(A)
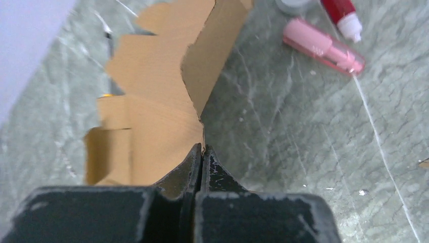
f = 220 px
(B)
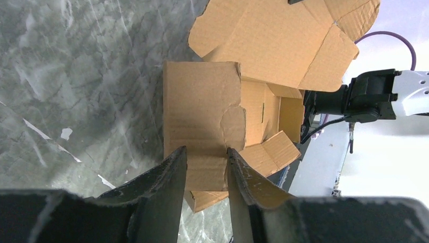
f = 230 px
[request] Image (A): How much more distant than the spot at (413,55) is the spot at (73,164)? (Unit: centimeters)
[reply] Around 18.5 cm.
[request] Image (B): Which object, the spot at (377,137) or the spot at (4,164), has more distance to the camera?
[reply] The spot at (377,137).
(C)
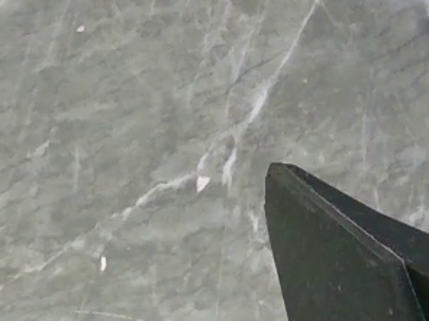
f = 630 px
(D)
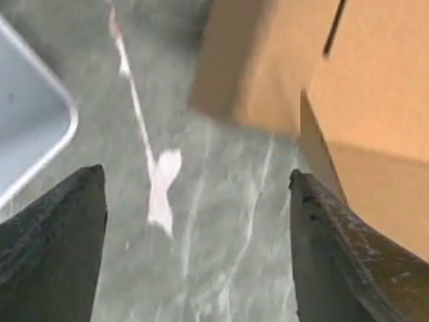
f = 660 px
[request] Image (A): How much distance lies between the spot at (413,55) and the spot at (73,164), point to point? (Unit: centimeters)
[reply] Around 49.0 cm.
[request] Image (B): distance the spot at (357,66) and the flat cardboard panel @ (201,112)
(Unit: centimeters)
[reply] Around 73.8 cm.
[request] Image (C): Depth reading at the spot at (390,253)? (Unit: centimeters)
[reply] Around 9.3 cm.
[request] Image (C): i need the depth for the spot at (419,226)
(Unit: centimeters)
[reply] Around 34.0 cm.
